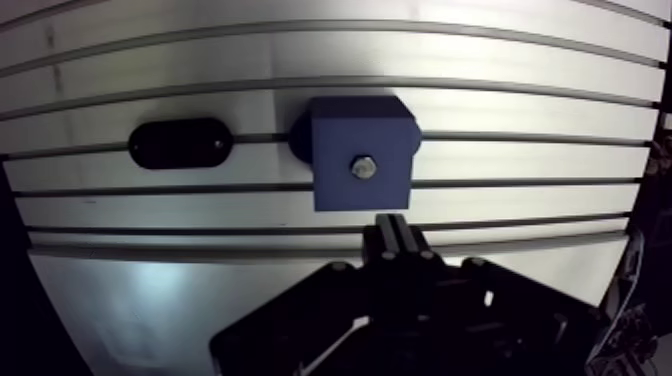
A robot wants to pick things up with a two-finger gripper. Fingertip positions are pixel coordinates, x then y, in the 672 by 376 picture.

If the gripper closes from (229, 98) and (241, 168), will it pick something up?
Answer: No

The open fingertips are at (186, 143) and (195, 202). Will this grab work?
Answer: No

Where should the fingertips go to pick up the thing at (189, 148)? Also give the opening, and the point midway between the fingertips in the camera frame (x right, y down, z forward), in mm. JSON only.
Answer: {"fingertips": [[175, 109], [184, 173]], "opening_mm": 64, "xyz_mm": [-132, -46, 339]}

